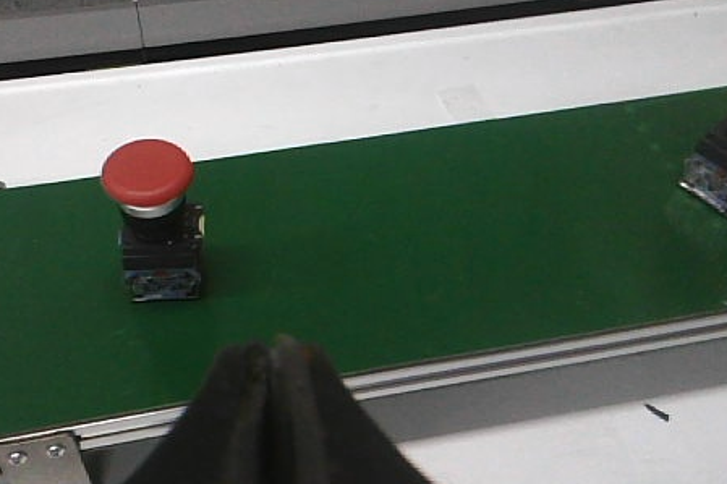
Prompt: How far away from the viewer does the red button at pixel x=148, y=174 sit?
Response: I'd say 12.7 inches.

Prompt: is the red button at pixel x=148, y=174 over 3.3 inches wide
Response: no

